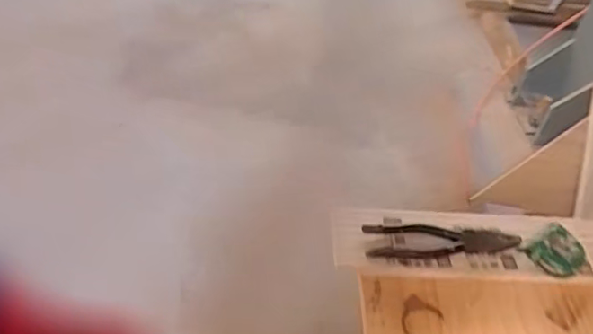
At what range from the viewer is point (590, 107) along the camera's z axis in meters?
1.376

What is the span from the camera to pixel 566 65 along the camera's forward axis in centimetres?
150.9

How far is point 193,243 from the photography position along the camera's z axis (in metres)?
1.902

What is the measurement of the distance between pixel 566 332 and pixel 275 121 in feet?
4.181

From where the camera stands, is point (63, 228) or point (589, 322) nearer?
point (589, 322)

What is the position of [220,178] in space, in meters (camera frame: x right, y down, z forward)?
(-0.266, 0.039, 1.890)

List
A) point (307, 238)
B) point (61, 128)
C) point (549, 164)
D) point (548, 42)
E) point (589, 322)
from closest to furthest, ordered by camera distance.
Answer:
1. point (589, 322)
2. point (549, 164)
3. point (548, 42)
4. point (307, 238)
5. point (61, 128)

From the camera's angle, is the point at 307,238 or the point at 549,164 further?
the point at 307,238

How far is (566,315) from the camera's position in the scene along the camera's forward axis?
0.628 metres

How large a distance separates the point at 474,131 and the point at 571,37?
389 millimetres

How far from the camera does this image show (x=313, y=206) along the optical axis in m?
1.873

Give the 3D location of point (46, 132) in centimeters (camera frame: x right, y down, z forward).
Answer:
(-93.4, -12.9, 201.4)

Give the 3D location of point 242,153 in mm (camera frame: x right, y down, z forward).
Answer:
(-188, -45, 1869)

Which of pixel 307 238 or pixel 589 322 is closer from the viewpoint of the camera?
pixel 589 322

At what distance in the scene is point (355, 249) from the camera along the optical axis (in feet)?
2.124

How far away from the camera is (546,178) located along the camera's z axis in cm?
138.6

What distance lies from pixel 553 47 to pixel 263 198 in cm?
101.7

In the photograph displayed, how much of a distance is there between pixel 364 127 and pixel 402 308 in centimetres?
122.2

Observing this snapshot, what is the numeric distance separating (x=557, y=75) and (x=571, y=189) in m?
0.363

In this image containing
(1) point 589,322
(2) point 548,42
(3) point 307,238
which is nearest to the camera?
(1) point 589,322

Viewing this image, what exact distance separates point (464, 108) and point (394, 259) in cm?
125.1

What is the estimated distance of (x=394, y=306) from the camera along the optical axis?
2.029 feet

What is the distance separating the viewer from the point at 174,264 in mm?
1895
